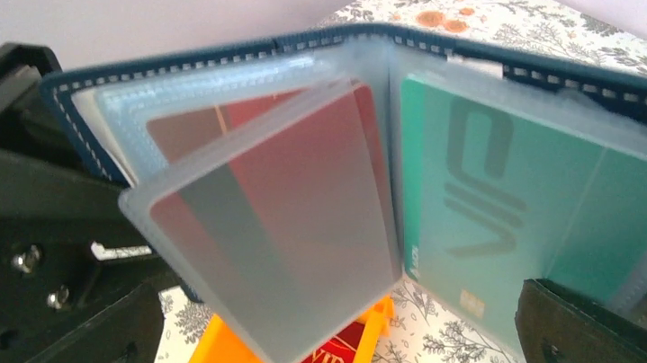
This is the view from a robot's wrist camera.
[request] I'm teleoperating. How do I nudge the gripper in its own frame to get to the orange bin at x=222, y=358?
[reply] left 8.9 centimetres, down 18.1 centimetres, forward 12.4 centimetres
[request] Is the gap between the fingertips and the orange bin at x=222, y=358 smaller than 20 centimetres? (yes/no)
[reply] no
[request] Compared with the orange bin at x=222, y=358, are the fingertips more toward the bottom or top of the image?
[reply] top
